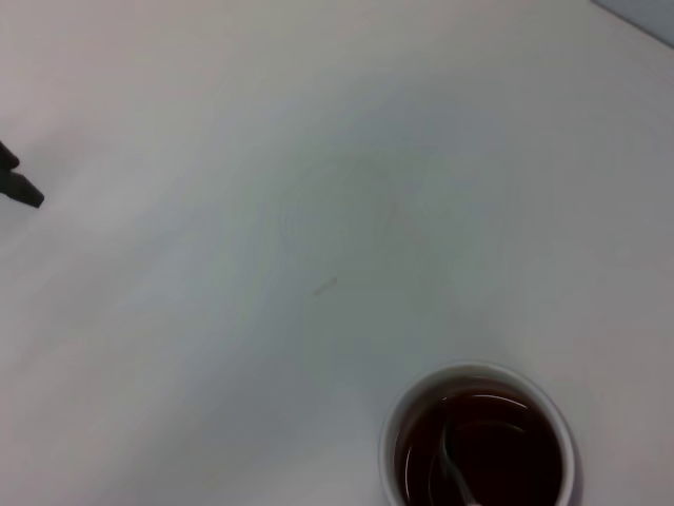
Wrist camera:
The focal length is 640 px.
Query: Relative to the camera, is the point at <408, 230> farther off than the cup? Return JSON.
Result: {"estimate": true}
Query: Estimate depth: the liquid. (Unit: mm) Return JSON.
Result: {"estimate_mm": 324}
